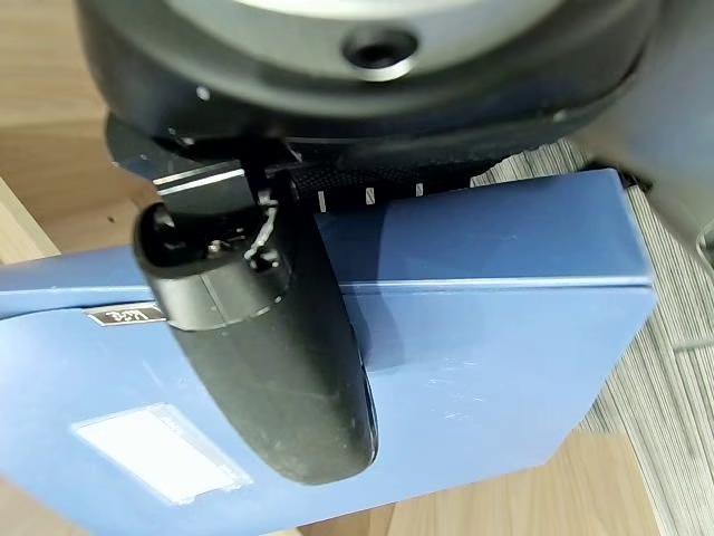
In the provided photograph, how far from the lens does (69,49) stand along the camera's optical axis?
287 millimetres

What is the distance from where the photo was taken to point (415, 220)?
0.094 metres

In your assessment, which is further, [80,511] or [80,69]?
[80,69]

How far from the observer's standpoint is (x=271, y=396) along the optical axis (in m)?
0.068

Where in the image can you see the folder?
(480, 336)

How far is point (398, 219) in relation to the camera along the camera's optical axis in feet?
0.310

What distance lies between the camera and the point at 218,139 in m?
0.051

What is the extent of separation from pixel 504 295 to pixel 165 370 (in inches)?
4.03

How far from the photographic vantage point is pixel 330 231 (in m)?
0.094

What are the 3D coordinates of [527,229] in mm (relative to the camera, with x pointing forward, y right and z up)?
(89, 45, 13)

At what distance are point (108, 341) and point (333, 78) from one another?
0.320ft

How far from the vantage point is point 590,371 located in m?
0.107

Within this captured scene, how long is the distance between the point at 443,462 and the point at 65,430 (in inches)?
6.51

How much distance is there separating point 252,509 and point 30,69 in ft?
1.250

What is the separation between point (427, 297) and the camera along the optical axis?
8.4 centimetres

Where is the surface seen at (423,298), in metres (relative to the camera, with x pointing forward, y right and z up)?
(0.085, 0.017, -0.005)

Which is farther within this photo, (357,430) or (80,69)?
(80,69)

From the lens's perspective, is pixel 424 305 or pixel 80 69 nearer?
pixel 424 305
